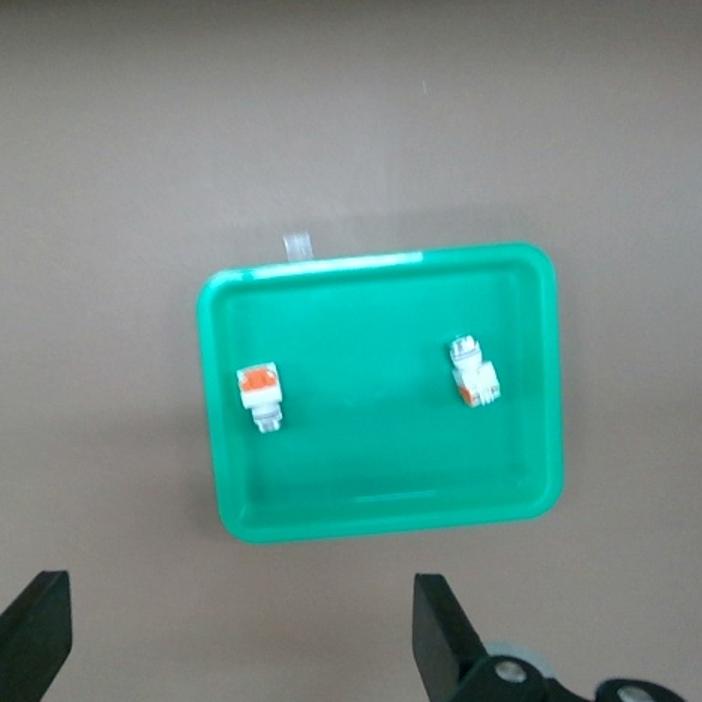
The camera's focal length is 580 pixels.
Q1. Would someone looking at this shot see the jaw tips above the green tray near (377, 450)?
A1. No.

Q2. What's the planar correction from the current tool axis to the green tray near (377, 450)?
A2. 106mm right, 59mm down.

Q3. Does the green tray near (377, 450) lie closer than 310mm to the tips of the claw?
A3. No.

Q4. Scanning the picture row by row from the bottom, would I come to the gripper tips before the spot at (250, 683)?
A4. No.

